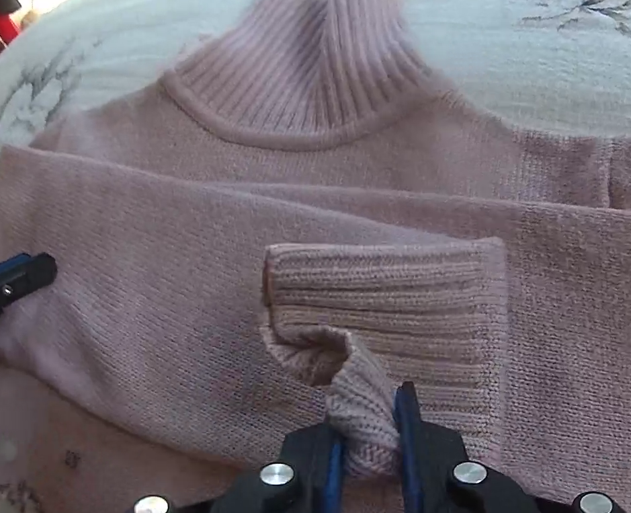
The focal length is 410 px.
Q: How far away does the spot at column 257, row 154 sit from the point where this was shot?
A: Somewhere near 21.9 cm.
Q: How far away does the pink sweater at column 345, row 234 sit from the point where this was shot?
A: Somewhere near 17.4 cm.
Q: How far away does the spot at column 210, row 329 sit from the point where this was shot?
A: Somewhere near 17.5 cm.
